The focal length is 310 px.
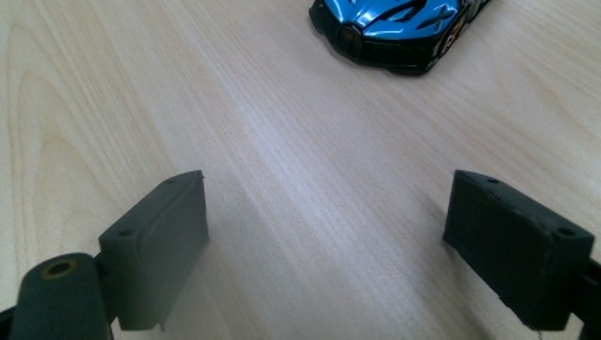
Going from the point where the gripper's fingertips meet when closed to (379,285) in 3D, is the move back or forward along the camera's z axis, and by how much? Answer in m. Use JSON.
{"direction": "back", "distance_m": 0.018}

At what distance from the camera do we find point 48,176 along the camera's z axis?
0.371 ft

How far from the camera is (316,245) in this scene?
100mm

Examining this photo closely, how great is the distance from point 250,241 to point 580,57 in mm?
169

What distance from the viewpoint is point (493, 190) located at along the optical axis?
7.4cm

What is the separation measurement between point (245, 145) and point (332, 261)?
0.177 feet

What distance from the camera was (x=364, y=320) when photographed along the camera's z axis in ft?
0.293

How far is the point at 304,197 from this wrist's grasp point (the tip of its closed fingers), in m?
0.009

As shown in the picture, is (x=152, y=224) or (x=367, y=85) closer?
(x=152, y=224)

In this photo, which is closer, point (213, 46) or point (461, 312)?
point (461, 312)

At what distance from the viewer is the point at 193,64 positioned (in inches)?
5.55

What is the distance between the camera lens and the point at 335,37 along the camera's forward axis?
0.452ft

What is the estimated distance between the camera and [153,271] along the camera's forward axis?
0.062 metres

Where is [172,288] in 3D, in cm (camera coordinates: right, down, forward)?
(-2.9, 2.7, 7.0)

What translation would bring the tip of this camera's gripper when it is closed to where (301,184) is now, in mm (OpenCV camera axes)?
(-8, -1, -2)

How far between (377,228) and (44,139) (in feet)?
0.435

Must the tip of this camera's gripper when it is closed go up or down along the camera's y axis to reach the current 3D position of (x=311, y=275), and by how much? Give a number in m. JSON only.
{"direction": "down", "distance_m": 0.026}

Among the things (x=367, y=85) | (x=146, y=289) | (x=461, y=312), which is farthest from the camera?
(x=367, y=85)

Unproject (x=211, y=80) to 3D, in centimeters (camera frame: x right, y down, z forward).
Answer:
(-3.9, -4.0, 13.6)

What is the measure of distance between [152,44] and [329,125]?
9.7 cm

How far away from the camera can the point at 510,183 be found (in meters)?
0.110

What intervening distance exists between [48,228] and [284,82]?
0.335 feet

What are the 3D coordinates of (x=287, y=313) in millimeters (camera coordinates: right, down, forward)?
(-4, 42, 90)

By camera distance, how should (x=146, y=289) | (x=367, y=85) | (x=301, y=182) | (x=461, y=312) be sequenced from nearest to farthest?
1. (x=146, y=289)
2. (x=461, y=312)
3. (x=301, y=182)
4. (x=367, y=85)

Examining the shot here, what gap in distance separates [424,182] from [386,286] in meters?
0.040

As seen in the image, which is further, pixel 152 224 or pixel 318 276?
pixel 318 276

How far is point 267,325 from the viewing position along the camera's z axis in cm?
8.9
